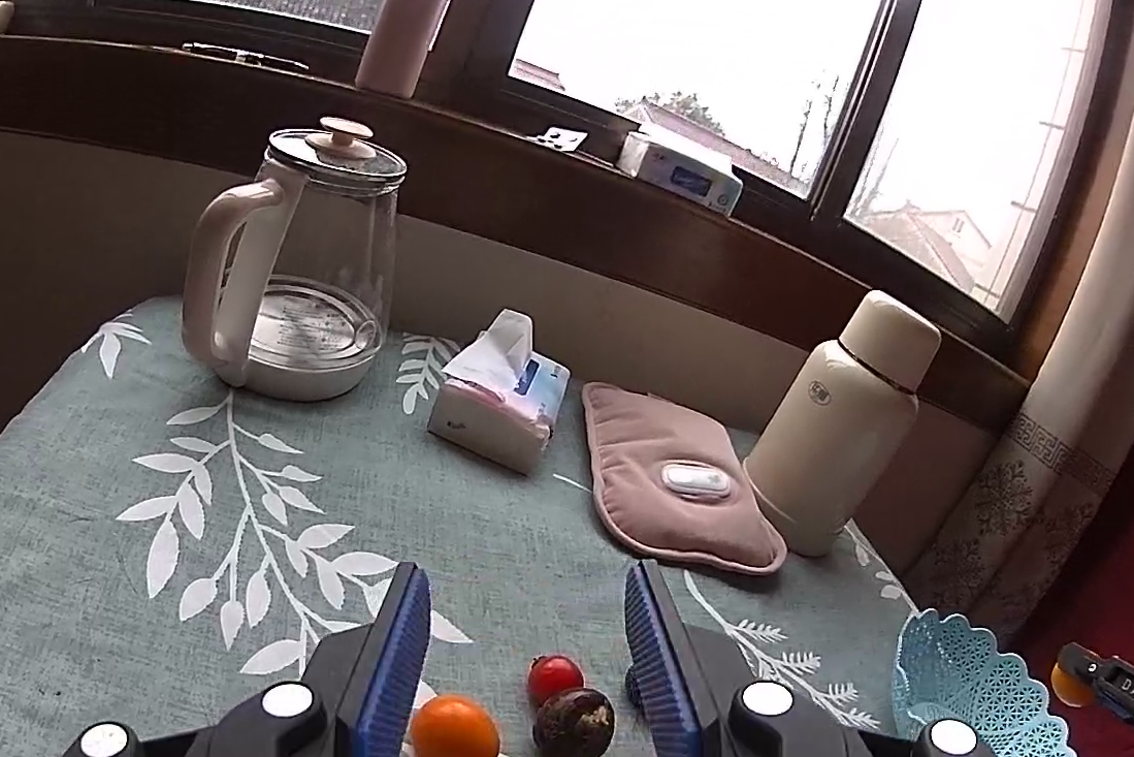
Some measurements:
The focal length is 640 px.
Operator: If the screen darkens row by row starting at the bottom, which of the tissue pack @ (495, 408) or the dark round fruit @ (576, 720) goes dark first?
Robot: the dark round fruit
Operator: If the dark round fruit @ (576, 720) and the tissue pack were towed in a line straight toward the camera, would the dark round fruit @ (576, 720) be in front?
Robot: yes
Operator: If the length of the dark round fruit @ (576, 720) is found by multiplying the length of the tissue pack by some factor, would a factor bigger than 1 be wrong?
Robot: yes
